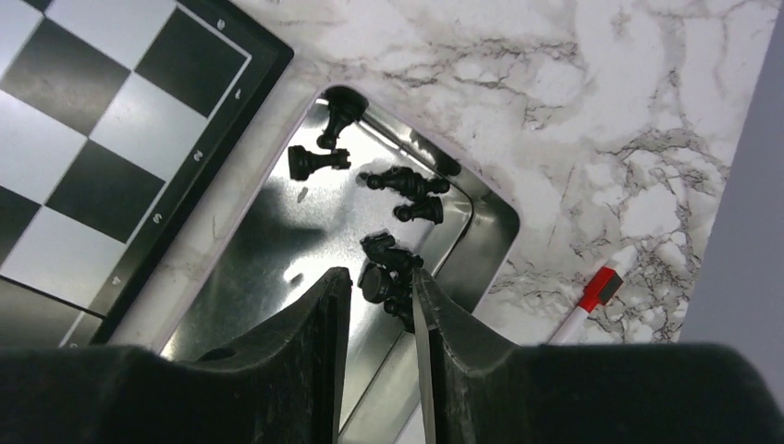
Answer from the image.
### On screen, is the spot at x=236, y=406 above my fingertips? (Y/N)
N.

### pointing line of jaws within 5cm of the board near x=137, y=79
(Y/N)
N.

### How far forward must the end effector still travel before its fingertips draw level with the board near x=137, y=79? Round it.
Approx. 6cm.

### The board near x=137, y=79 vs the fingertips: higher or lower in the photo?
Higher.

